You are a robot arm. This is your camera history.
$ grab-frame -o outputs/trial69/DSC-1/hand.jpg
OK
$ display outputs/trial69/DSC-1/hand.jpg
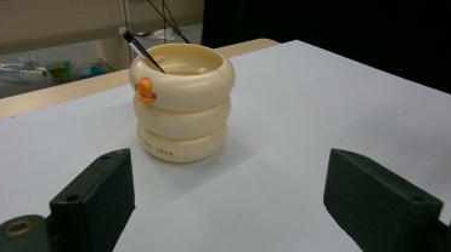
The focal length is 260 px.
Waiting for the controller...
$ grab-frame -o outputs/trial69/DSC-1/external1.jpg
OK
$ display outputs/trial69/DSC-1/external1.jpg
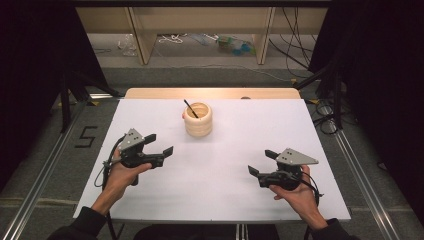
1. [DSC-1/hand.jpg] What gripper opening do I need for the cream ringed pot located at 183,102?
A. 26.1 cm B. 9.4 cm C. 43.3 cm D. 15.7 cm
B
